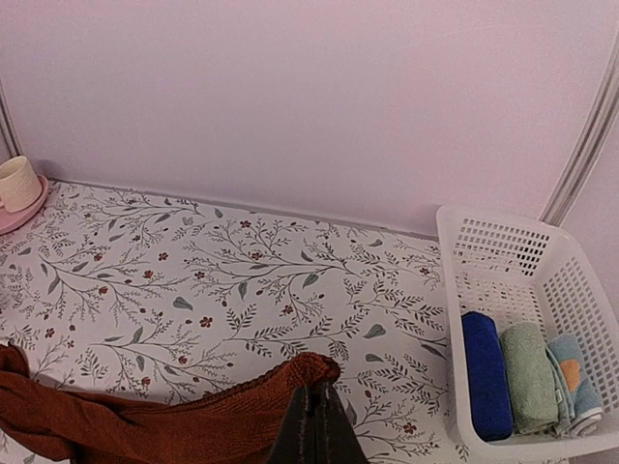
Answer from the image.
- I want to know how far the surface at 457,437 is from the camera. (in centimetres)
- I'd estimate 29.4cm.
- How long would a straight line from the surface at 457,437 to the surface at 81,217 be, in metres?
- Just about 0.687m.
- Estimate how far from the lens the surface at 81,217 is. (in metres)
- The depth is 0.518m.
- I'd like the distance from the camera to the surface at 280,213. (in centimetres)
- The surface at 280,213 sits about 58.1cm away.
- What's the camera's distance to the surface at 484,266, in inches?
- Around 18.9in.
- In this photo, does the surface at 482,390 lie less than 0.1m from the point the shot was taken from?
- no
